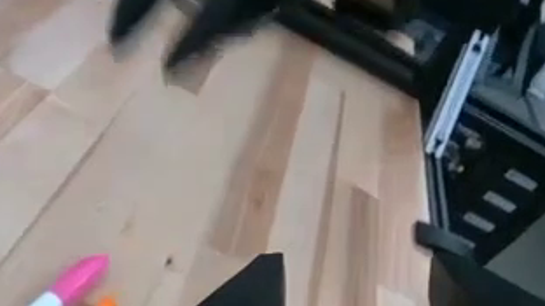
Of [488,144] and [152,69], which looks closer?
[152,69]

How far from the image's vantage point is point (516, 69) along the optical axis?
2168 millimetres

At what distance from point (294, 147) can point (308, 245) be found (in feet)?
0.36

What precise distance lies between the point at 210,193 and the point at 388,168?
20.7 cm

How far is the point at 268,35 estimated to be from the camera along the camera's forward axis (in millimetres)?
624

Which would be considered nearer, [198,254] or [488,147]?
[198,254]

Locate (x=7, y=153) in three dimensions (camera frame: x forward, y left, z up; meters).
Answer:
(0.346, 0.156, 0.000)

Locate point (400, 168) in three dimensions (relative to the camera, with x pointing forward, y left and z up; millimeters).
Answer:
(547, -126, -16)

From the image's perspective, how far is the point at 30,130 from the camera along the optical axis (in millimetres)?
368

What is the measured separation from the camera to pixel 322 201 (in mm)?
450

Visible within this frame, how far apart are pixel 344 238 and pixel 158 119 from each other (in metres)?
0.17

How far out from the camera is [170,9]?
1.861 ft

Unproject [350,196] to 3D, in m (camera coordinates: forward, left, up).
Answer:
(0.473, -0.066, -0.037)

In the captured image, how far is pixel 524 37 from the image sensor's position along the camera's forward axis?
2089mm

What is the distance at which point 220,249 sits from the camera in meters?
0.36

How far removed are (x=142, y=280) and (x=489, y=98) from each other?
0.56 meters

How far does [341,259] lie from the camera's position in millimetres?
408

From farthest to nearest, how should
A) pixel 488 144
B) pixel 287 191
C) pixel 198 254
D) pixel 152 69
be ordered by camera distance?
pixel 488 144, pixel 152 69, pixel 287 191, pixel 198 254

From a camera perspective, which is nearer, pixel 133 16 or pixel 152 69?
pixel 133 16

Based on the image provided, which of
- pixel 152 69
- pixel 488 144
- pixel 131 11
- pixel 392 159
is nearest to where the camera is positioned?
pixel 131 11

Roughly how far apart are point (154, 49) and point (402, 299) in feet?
0.97

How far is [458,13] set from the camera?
625 mm

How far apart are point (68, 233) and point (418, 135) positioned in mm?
407
